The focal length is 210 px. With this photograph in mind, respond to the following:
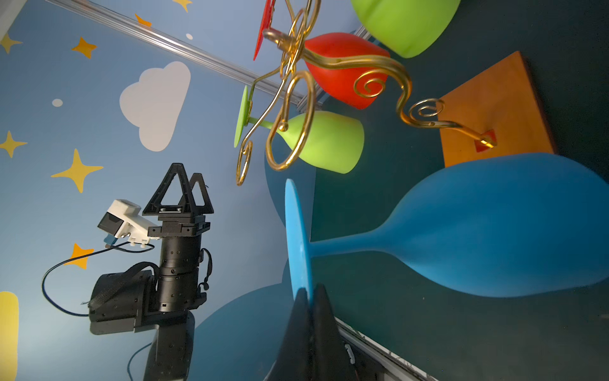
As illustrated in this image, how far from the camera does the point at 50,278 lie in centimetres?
51.6

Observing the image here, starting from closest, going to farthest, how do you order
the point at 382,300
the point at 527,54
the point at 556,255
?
the point at 556,255
the point at 527,54
the point at 382,300

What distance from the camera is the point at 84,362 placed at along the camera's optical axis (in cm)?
51.4

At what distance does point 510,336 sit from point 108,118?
963 mm

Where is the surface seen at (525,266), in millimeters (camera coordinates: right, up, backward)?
(100, -40, -98)

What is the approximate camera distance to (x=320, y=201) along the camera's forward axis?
0.754 metres

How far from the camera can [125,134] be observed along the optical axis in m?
0.637

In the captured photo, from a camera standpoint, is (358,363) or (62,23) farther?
(62,23)

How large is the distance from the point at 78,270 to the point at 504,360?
2.813ft

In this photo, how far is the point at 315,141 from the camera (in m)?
0.286

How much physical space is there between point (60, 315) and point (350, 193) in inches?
30.01

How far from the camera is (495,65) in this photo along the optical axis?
0.315 meters

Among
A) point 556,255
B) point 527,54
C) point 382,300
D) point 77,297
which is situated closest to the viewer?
point 556,255

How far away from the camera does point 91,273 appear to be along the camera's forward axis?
0.549 m

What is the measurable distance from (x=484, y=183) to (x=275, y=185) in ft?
2.426

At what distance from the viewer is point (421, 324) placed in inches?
13.89

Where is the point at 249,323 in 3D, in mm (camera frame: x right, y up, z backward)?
(-183, -448, -686)

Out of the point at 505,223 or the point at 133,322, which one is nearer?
the point at 505,223

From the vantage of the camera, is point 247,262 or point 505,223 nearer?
point 505,223

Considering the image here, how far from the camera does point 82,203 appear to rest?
566 mm

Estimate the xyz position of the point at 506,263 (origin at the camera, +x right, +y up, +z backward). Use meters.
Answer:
(0.092, -0.039, -0.098)

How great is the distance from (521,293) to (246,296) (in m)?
0.738

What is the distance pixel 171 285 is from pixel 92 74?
2.226 feet
